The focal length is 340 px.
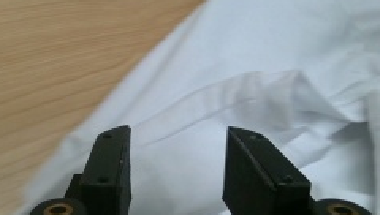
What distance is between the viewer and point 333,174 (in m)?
0.180

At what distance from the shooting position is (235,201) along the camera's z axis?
0.094 meters

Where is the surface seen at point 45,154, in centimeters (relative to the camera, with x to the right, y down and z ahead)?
(-6.5, 2.1, 14.6)

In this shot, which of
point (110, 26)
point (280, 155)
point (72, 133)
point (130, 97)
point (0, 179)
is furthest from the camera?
point (110, 26)

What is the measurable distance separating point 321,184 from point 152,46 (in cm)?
11.8

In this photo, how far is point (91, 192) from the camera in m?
0.070

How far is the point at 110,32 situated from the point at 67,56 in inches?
1.26

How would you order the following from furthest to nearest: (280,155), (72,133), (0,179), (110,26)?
(110,26), (72,133), (0,179), (280,155)

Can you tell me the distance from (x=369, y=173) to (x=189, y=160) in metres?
0.096

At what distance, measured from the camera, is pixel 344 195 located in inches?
6.85

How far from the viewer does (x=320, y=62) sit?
23.3 cm

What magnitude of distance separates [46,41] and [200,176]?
113 millimetres

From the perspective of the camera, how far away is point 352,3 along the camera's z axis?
0.286m

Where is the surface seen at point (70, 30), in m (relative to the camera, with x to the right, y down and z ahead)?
(-0.069, -0.044, 0.195)

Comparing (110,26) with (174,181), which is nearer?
(174,181)

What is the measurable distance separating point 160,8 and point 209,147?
4.32 inches

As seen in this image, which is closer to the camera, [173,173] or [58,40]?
[173,173]

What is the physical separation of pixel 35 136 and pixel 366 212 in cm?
13.2

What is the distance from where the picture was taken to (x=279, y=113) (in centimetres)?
17.6

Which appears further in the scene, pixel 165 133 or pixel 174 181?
pixel 165 133

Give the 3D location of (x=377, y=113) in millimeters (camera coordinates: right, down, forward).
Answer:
(96, 3, 189)

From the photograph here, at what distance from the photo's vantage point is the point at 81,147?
0.500 feet

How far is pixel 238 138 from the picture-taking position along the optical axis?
97mm
